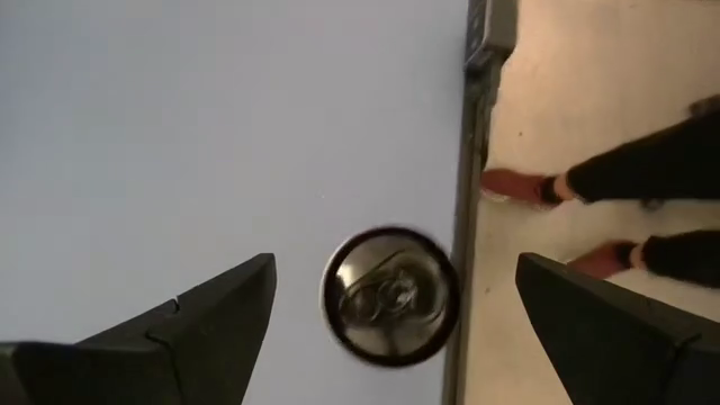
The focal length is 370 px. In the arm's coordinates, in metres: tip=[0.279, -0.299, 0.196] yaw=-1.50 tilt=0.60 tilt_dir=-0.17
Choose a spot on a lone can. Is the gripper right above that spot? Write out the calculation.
Lone can: at (392, 295)
Where the gripper would land: (372, 275)
Error right in the image ≈ 0.008 m
Error up in the image ≈ -0.008 m
Image right, in the arm's axes = (cos(yaw), sin(yaw)) = (cos(-1.50), sin(-1.50)) = (0.071, -0.997)
Image up, in the arm's axes = (-sin(yaw), cos(yaw)) = (0.997, 0.071)
Move = error right × image right + error up × image up = 0.008 × (0.071, -0.997) + (-0.008) × (0.997, 0.071) = (-0.007, -0.009) m
Goal = tip + move = (0.279, -0.299) + (-0.007, -0.009) = (0.272, -0.308) m
Length of the move = √((-0.007)² + (-0.009)²) = 0.011 m
Lined up (within 0.02 m)? 0.011 < 0.02, so yes
